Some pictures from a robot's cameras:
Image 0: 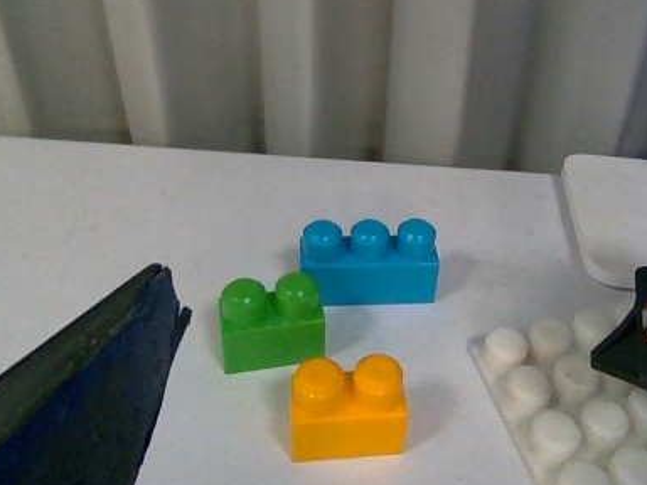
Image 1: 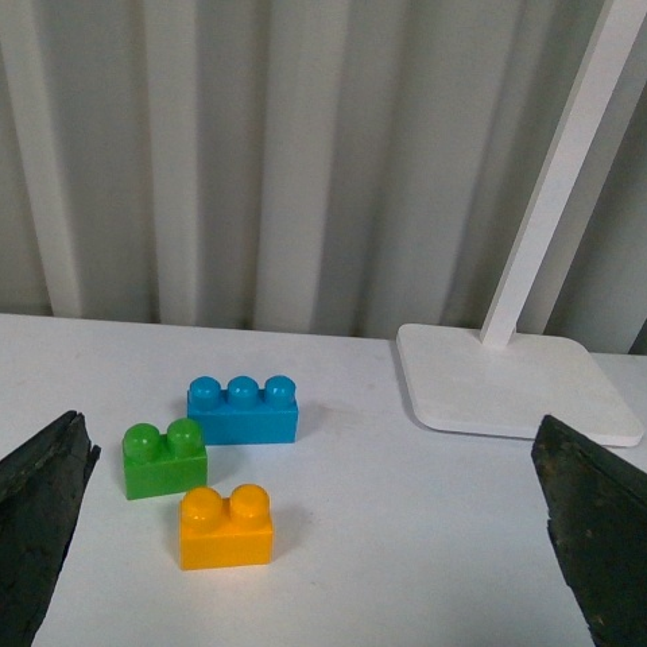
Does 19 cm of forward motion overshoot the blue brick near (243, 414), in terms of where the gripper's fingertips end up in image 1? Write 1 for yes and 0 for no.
0
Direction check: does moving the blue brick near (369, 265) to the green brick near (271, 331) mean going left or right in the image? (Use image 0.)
left
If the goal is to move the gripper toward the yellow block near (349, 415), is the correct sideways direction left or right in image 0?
left
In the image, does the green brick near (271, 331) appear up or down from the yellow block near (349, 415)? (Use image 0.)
up
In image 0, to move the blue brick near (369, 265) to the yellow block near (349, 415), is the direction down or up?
down
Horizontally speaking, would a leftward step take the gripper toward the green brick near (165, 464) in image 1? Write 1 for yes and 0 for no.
1
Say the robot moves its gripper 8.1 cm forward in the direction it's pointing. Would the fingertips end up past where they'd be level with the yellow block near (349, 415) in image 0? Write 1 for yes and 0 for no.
0
